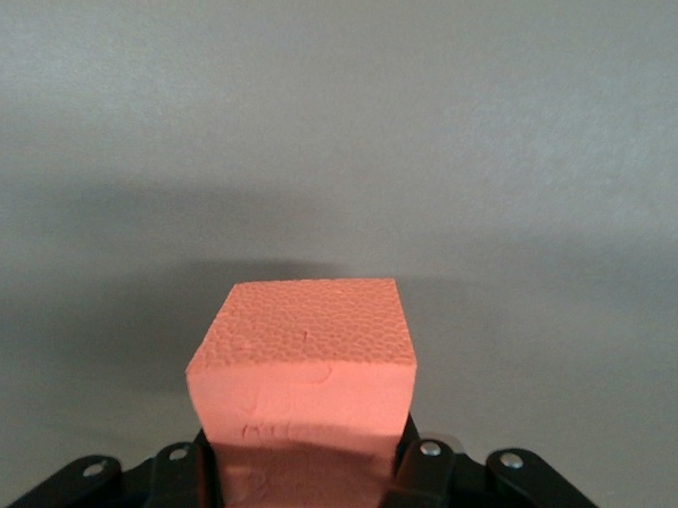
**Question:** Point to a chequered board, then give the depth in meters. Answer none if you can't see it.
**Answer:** none

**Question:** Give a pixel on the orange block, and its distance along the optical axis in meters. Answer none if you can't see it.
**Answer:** [306, 366], 0.11 meters

